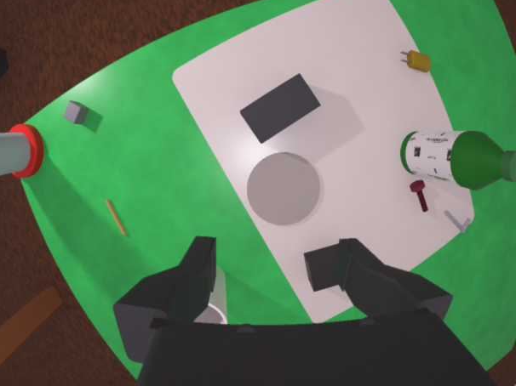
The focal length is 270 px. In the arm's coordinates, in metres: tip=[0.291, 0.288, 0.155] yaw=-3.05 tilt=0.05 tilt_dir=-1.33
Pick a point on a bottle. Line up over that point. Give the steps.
Bottle: at (457, 158)
Going straight down, the gripper lands at: (258, 185)
Gap right in the image ≈ 0.207 m
Gap up in the image ≈ 0.056 m
Image right, in the arm's axes = (cos(yaw), sin(yaw)) = (cos(-3.05), sin(-3.05)) = (-0.996, -0.091)
Image up, in the arm's axes = (-sin(yaw), cos(yaw)) = (0.091, -0.996)
Move = gap right × image right + gap up × image up = 0.207 × (-0.996, -0.091) + 0.056 × (0.091, -0.996) = (-0.201, -0.075) m
Goal = tip + move = (0.291, 0.288) + (-0.201, -0.075) = (0.090, 0.213) m
Length of the move = √((-0.201)² + (-0.075)²) = 0.215 m
Already lined up (within 0.02 m)? 0.215 ≥ 0.02, so no
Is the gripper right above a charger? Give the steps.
Charger: at (417, 60)
Going straight down, the gripper lands at: (258, 185)
Gap right in the image ≈ 0.226 m
Gap up in the image ≈ 0.193 m
Image right, in the arm's axes = (cos(yaw), sin(yaw)) = (cos(-3.05), sin(-3.05)) = (-0.996, -0.091)
Image up, in the arm's axes = (-sin(yaw), cos(yaw)) = (0.091, -0.996)
Move = gap right × image right + gap up × image up = 0.226 × (-0.996, -0.091) + 0.193 × (0.091, -0.996) = (-0.208, -0.213) m
Goal = tip + move = (0.291, 0.288) + (-0.208, -0.213) = (0.083, 0.075) m
Length of the move = √((-0.208)² + (-0.213)²) = 0.298 m
Lined up (within 0.02 m)? 0.298 ≥ 0.02, so no
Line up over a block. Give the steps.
Block: at (279, 108)
Going straight down, the gripper lands at: (258, 185)
Gap right in the image ≈ 0.019 m
Gap up in the image ≈ 0.097 m
Image right, in the arm's axes = (cos(yaw), sin(yaw)) = (cos(-3.05), sin(-3.05)) = (-0.996, -0.091)
Image up, in the arm's axes = (-sin(yaw), cos(yaw)) = (0.091, -0.996)
Move = gap right × image right + gap up × image up = 0.019 × (-0.996, -0.091) + 0.097 × (0.091, -0.996) = (-0.010, -0.098) m
Goal = tip + move = (0.291, 0.288) + (-0.010, -0.098) = (0.281, 0.190) m
Length of the move = √((-0.010)² + (-0.098)²) = 0.099 m
Already lined up (within 0.02 m)? 0.099 ≥ 0.02, so no
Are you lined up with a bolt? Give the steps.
Bolt: at (418, 189)
Going straight down, the gripper lands at: (258, 185)
Gap right in the image ≈ 0.233 m
Gap up in the image ≈ 0.006 m
Image right, in the arm's axes = (cos(yaw), sin(yaw)) = (cos(-3.05), sin(-3.05)) = (-0.996, -0.091)
Image up, in the arm's axes = (-sin(yaw), cos(yaw)) = (0.091, -0.996)
Move = gap right × image right + gap up × image up = 0.233 × (-0.996, -0.091) + 0.006 × (0.091, -0.996) = (-0.232, -0.027) m
Goal = tip + move = (0.291, 0.288) + (-0.232, -0.027) = (0.059, 0.261) m
Length of the move = √((-0.232)² + (-0.027)²) = 0.234 m
Lined up (within 0.02 m)? 0.234 ≥ 0.02, so no
